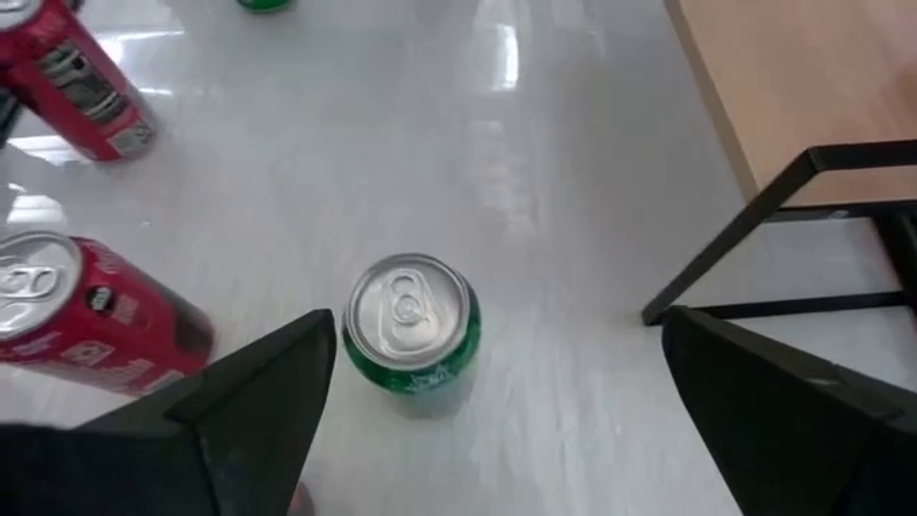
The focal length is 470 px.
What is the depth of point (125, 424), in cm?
5.8
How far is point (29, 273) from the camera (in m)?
0.211
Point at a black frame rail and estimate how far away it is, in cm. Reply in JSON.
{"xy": [848, 156], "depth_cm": 17.2}
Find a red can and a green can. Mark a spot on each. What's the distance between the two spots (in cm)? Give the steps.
Red can: at (101, 328), depth ≈ 22.1 cm
Green can: at (411, 313), depth ≈ 20.5 cm
Gap across the image ≈ 15.2 cm
Depth gap = 22.1 - 20.5 = 1.6 cm
Total distance = √(gap across the image² + depth gap²) = √(15.2² + 1.6²) = 15.3 cm
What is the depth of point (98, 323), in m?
0.219
